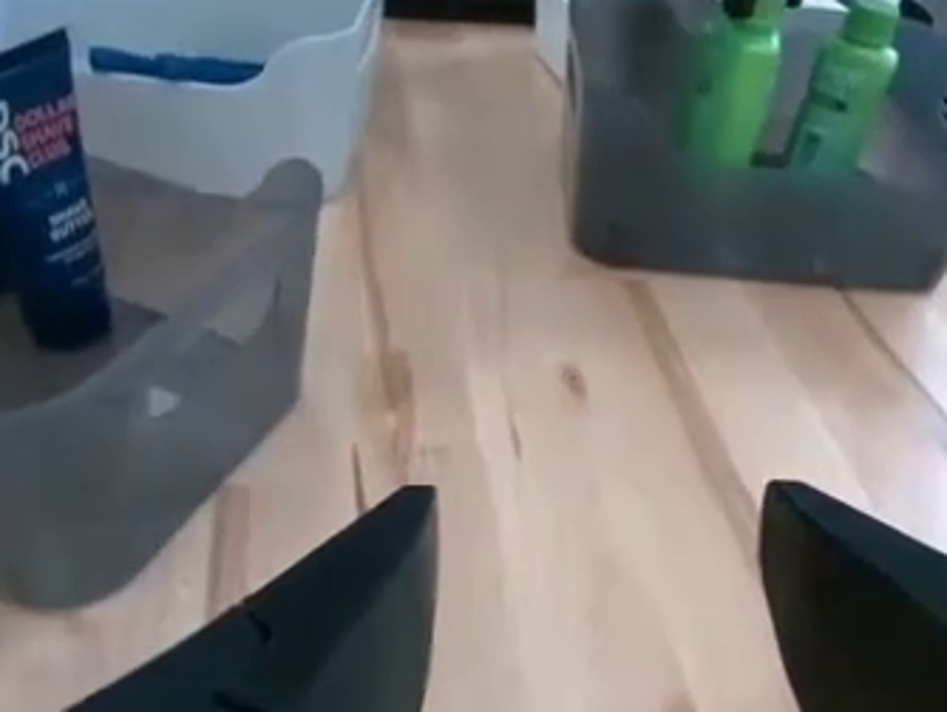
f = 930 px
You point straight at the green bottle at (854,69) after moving 14.0 centimetres to the right and 3.8 centimetres up.
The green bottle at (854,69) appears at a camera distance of 43.0 centimetres.
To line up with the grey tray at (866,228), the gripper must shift right.
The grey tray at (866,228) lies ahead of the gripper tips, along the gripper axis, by 30.2 centimetres.
